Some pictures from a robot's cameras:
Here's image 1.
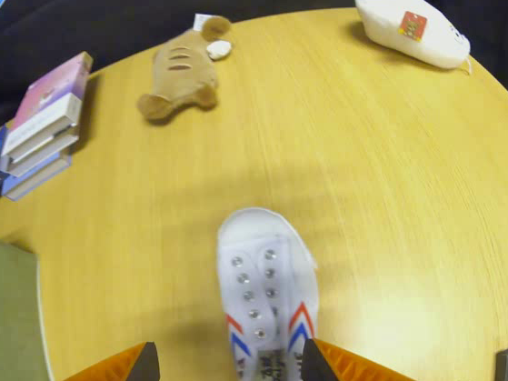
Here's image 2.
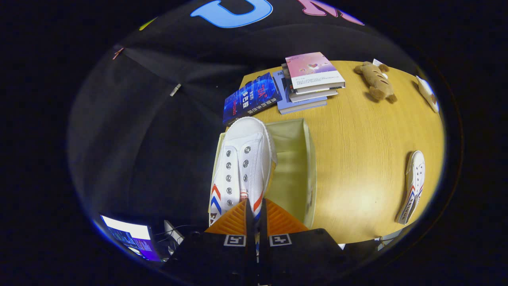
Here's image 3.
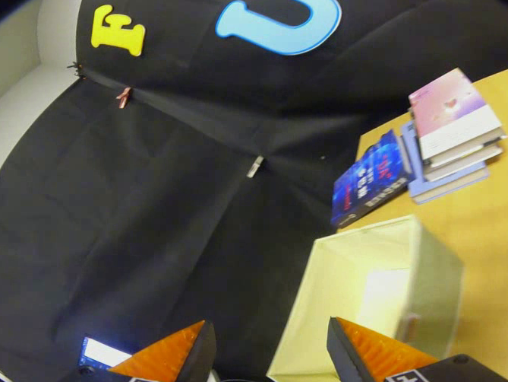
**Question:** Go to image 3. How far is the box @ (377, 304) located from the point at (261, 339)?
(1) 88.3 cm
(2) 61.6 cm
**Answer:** 2

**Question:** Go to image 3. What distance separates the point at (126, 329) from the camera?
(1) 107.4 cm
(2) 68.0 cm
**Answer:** 2

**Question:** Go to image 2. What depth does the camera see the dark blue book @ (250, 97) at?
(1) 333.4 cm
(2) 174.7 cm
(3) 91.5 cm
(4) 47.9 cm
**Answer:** 4

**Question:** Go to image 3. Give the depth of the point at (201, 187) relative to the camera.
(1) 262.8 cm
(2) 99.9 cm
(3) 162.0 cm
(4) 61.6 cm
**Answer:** 2

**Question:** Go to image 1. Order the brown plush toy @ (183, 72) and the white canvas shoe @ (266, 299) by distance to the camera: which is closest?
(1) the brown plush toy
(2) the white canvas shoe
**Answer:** 2

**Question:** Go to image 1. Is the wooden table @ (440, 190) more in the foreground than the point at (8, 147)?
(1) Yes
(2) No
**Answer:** 1

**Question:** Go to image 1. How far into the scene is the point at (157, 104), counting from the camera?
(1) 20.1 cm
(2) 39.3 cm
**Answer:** 2

